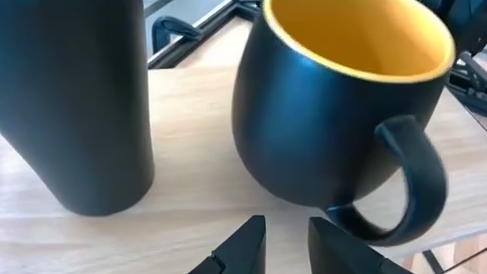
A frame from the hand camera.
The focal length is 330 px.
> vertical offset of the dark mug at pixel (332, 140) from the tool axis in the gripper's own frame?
26 mm up
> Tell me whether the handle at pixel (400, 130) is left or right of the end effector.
right
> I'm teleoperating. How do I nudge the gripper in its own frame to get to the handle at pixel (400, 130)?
37 mm right, 32 mm up, 9 mm forward
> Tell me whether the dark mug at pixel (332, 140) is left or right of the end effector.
right
